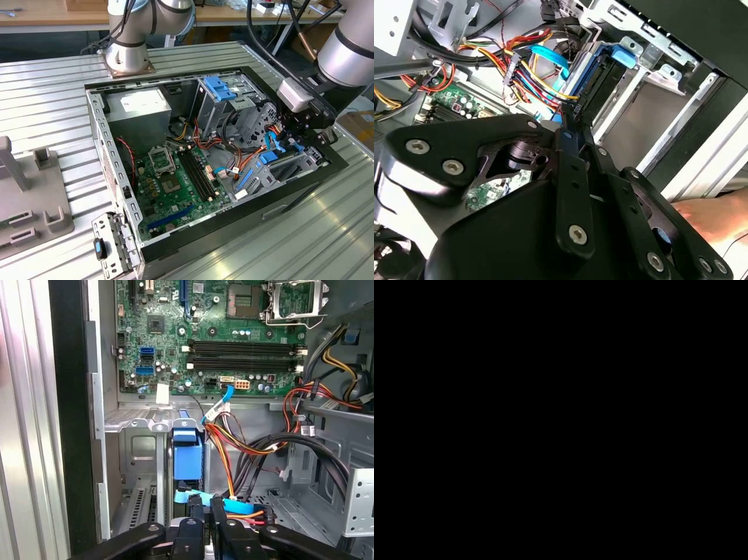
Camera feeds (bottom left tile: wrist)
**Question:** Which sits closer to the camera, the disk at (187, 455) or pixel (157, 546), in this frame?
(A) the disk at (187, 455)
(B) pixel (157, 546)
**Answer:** B

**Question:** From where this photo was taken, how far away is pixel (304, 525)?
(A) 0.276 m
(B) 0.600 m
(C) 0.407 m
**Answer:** A

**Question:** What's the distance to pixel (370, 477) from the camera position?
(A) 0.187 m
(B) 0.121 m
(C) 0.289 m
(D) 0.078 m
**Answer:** A

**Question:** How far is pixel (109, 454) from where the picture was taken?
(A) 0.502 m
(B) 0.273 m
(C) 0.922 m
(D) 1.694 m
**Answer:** B

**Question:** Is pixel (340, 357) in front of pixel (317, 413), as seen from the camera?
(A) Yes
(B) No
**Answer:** B

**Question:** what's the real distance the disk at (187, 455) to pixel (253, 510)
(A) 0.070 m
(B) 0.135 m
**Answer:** A

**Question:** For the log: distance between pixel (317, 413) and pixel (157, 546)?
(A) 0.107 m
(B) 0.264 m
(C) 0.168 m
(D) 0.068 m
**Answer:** B

